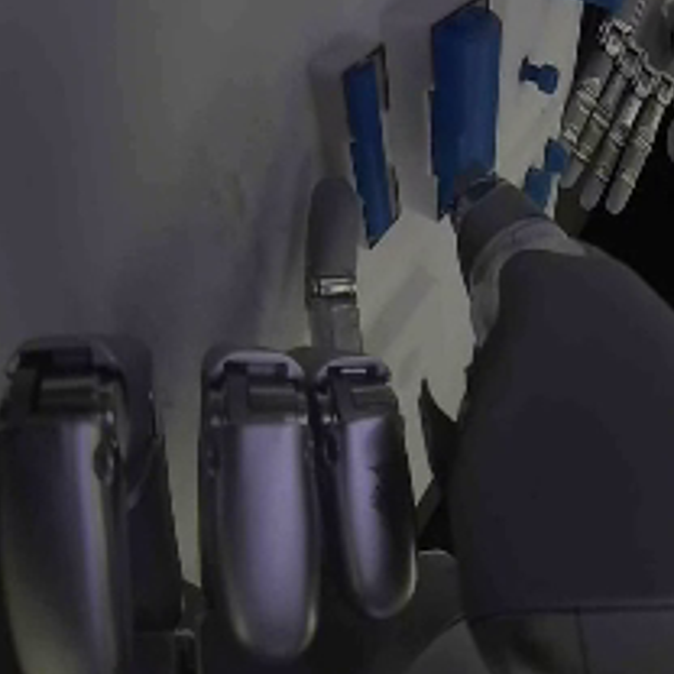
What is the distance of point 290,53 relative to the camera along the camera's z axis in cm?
11.7

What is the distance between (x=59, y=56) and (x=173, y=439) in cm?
9.7

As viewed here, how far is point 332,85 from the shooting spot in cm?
13.4

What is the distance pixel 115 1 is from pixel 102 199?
0.118 ft

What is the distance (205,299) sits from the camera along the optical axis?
0.133m

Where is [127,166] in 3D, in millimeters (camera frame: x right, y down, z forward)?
(-51, -31, 98)

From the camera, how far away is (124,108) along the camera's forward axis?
91mm

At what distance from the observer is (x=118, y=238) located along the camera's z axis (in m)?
0.103

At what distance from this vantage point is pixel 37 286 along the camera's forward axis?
0.300 ft

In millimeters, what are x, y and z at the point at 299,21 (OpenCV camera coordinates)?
(-13, -72, 114)

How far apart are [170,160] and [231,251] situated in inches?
1.30

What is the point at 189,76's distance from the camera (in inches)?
3.90

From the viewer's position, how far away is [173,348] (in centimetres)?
13.0

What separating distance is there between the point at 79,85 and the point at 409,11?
0.117m

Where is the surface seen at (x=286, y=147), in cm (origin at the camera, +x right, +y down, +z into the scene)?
(-1.7, -4.7, 13.2)

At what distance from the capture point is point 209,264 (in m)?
0.128
